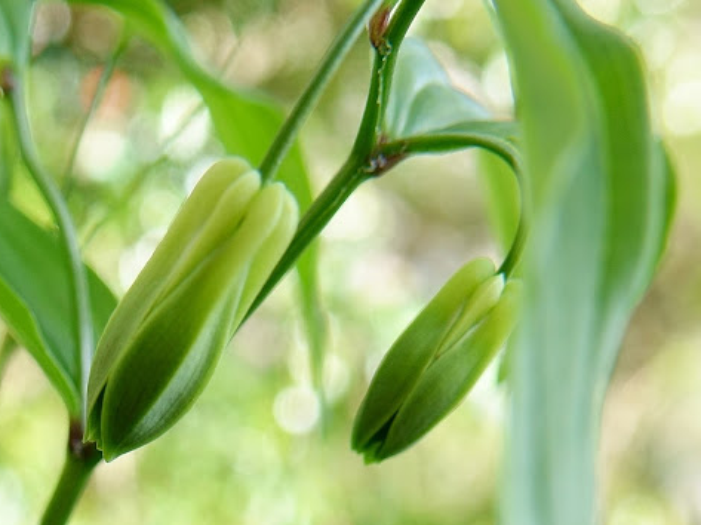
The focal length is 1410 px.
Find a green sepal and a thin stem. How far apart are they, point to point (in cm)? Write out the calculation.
Green sepal: pixel (414, 353), depth ≈ 12.7 cm
Thin stem: pixel (62, 227), depth ≈ 12.5 cm
Offset in the image plane ≈ 3.3 cm
Depth offset = 12.7 - 12.5 = 0.2 cm
Distance = √(offset in the image plane² + depth offset²) = √(3.3² + 0.2²) = 3.3 cm
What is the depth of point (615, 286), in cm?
8.0
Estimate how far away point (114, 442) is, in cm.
11.7
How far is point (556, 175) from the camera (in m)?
0.077
